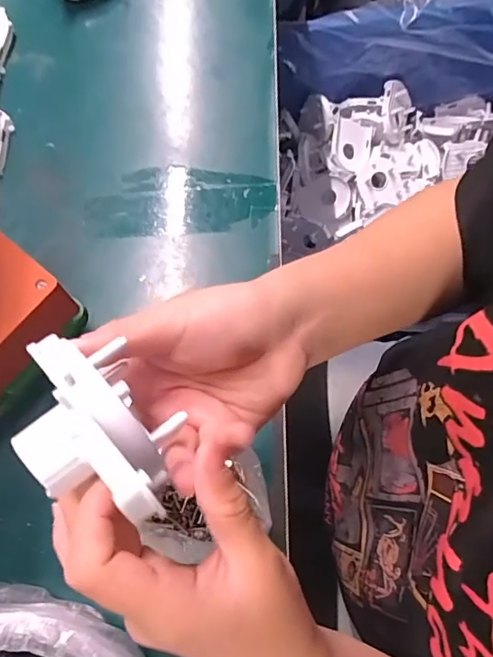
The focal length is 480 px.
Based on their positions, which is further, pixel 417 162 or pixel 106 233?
pixel 417 162

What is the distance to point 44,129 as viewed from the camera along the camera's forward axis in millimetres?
487

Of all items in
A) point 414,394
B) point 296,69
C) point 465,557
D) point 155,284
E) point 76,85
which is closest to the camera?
point 465,557

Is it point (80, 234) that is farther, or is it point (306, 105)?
point (306, 105)

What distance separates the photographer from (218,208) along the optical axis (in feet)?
1.457

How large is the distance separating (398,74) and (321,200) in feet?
0.663

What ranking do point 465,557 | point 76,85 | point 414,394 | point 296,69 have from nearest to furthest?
point 465,557, point 414,394, point 76,85, point 296,69

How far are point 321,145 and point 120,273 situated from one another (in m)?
0.497

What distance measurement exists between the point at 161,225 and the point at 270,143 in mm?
122

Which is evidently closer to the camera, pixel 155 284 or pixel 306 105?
pixel 155 284

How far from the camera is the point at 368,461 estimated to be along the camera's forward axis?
1.151 feet

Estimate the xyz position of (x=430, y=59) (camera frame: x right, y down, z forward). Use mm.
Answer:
(253, -364, 763)

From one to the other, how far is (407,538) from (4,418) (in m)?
0.314

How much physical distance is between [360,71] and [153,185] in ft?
1.530

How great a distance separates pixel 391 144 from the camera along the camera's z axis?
0.812m

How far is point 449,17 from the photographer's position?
725mm

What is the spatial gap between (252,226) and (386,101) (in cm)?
47.0

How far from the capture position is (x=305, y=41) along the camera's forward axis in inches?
28.83

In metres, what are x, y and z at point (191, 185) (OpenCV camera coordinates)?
(-0.050, -0.122, 0.452)

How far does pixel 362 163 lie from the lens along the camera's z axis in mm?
784

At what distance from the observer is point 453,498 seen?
239 millimetres

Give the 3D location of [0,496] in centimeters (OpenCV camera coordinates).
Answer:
(-19.0, 13.0, 34.6)

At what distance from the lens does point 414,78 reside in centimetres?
79.7
